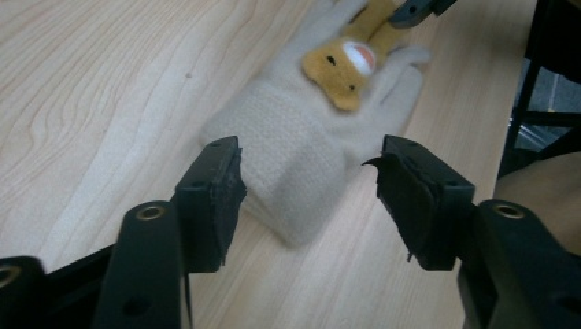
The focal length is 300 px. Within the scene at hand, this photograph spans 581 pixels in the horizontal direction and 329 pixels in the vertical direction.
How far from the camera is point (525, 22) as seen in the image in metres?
0.302

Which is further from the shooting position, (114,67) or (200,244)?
(114,67)

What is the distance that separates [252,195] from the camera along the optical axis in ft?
0.523

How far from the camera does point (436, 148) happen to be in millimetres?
228

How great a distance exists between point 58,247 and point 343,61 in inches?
6.95

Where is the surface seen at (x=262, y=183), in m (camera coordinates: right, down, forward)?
(-0.015, 0.009, 0.153)

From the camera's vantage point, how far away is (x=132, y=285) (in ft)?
0.175

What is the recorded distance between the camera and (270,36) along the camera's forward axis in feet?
0.740

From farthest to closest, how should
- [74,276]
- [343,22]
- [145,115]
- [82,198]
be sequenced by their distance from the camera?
[343,22]
[145,115]
[82,198]
[74,276]

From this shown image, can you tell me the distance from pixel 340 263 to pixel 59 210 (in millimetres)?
160

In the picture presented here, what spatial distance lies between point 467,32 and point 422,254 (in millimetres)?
280

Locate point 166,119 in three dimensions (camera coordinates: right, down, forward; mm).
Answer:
(-78, -28, 186)

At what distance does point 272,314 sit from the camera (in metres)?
0.164

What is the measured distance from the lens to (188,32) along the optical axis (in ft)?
0.690

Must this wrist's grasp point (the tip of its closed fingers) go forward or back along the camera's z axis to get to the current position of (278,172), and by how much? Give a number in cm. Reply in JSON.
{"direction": "forward", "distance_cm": 4.5}

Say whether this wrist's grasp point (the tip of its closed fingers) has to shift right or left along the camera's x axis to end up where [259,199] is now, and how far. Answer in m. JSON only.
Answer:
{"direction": "left", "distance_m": 0.026}

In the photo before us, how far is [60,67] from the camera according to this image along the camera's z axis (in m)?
0.181

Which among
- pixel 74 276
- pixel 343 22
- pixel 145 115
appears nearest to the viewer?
pixel 74 276

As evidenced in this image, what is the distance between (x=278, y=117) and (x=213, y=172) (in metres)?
0.085

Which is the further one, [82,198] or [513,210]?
[82,198]

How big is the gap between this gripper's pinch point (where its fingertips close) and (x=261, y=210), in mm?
64

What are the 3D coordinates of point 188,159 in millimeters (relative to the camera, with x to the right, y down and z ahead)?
(-62, -3, 181)

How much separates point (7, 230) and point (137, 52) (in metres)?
0.125

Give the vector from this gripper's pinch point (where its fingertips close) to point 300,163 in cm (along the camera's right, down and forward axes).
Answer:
(-0.4, -0.2, 5.1)

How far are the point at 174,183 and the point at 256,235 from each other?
0.057m

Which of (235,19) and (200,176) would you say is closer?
(200,176)

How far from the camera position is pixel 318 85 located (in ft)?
0.549
